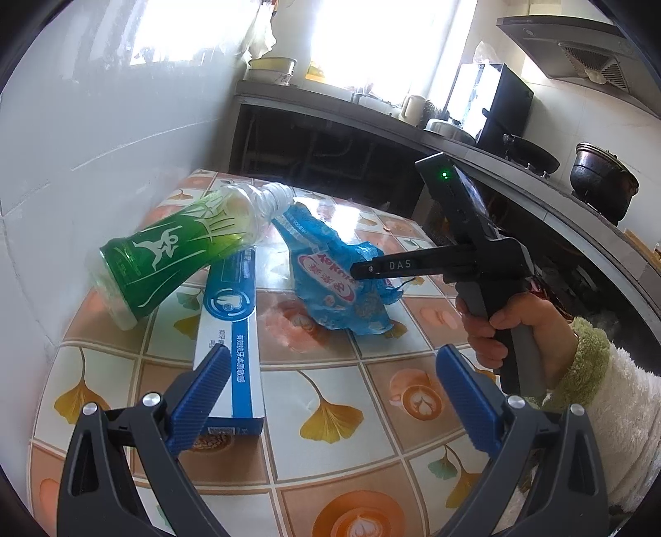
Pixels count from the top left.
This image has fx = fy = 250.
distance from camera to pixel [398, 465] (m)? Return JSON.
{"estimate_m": 0.151}
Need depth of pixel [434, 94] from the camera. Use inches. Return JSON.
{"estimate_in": 52.9}
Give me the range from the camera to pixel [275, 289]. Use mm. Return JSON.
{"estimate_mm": 283}
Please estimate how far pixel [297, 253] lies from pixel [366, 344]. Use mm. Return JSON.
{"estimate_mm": 115}
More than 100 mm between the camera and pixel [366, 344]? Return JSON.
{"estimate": true}
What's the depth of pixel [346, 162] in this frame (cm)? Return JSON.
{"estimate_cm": 141.6}
